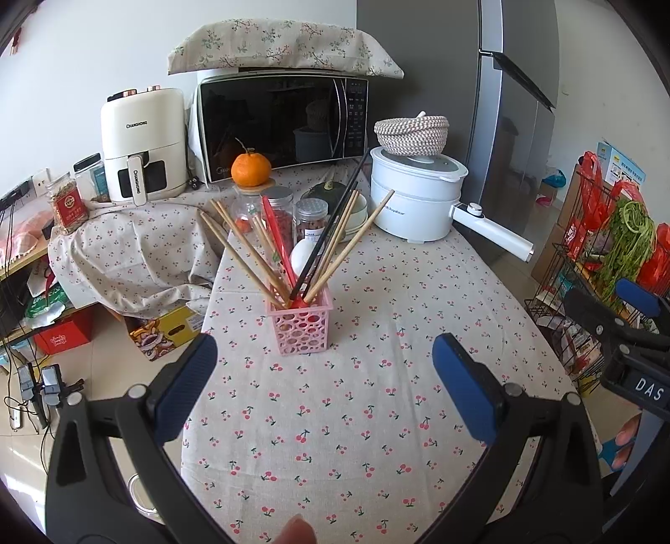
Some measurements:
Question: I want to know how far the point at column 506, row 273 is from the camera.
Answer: I'd estimate 952 millimeters.

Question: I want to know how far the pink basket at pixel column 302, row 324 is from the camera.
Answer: I'd estimate 311 millimeters.

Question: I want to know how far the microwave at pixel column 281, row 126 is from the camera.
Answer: I'd estimate 551 millimeters.

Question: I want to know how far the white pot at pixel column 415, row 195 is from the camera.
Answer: I'd estimate 491 millimeters.

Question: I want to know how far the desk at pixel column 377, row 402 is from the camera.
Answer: I'd estimate 287 millimeters.

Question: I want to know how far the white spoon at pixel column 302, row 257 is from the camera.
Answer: I'd estimate 325 millimeters.

